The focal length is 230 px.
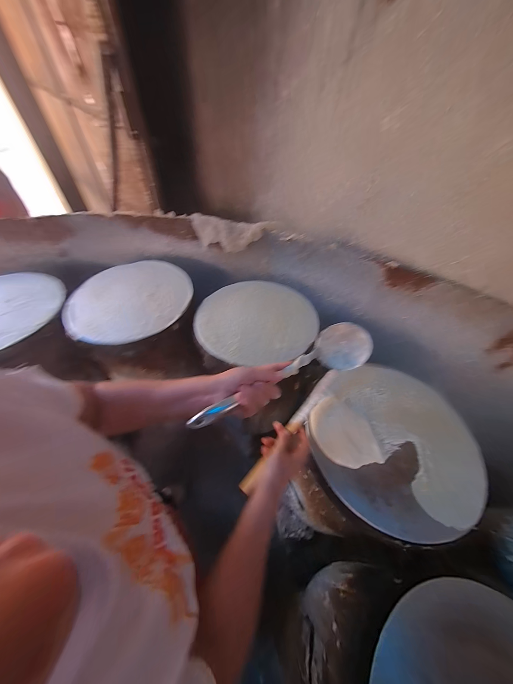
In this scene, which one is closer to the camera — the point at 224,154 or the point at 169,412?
the point at 169,412

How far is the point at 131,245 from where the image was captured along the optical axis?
3.092ft

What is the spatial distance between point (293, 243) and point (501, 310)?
0.62 m

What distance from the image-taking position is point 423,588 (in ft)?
1.26

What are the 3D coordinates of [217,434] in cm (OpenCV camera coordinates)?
(-18.8, 44.1, 111.8)

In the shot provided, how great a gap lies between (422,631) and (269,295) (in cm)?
76.6

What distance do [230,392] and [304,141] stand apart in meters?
0.90

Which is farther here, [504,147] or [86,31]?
[86,31]

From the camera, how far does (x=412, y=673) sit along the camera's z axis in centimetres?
34.0

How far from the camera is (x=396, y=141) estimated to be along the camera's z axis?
625mm

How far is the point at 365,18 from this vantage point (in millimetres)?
546

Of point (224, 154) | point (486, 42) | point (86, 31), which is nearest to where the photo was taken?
point (486, 42)

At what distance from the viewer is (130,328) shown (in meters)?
0.68

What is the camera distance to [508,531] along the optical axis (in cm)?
52.3

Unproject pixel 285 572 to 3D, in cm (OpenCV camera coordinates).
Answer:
(11.7, 94.7, 96.1)

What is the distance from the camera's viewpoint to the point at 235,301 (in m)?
0.77

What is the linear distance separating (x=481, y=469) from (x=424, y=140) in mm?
784

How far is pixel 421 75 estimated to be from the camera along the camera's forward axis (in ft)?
1.74

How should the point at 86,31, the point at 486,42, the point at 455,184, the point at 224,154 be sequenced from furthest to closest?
the point at 224,154
the point at 86,31
the point at 455,184
the point at 486,42

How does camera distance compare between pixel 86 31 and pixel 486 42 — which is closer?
pixel 486 42

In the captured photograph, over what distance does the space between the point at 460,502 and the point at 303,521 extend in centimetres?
53.9

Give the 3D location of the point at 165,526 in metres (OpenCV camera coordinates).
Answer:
(-0.116, 0.236, 0.299)

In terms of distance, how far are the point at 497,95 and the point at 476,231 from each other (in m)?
0.27
